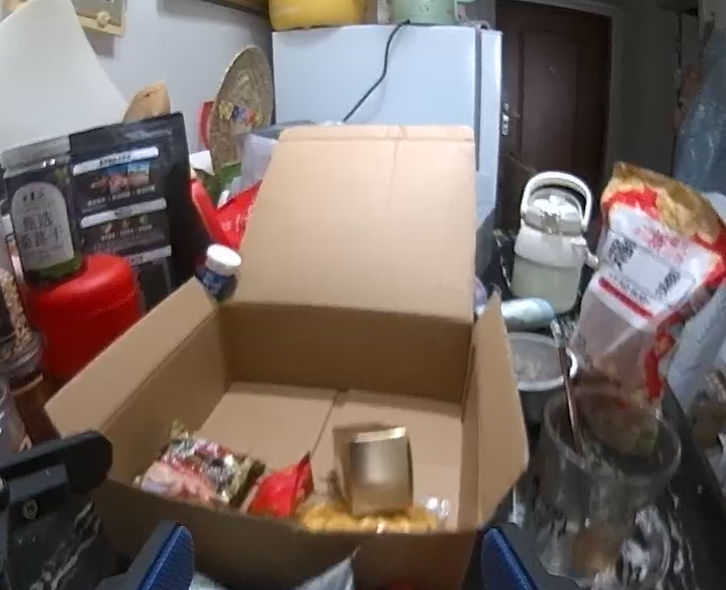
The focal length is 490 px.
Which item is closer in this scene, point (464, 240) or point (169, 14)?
point (464, 240)

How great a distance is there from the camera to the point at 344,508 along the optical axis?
0.267 m

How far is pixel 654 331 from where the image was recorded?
345 mm

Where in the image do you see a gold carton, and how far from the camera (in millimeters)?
(372,468), 261 millimeters

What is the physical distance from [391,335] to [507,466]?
22.6 centimetres

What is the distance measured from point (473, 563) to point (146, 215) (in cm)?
41.8

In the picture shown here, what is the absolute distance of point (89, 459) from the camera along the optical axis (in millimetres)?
120

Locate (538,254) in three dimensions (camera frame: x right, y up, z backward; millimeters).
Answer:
(230, 60, -623)

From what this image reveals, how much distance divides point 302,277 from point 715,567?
43.4 cm

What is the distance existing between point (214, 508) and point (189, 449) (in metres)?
0.119

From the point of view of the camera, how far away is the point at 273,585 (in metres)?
0.247

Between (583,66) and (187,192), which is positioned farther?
(583,66)

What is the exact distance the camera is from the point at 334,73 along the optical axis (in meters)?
1.040

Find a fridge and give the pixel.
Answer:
(388, 76)

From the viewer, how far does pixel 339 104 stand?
1066 mm

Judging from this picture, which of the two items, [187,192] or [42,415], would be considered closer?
[42,415]

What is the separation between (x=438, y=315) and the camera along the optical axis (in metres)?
0.425

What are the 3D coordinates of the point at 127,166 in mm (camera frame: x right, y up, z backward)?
(-224, 135, -433)

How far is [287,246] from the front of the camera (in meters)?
0.478
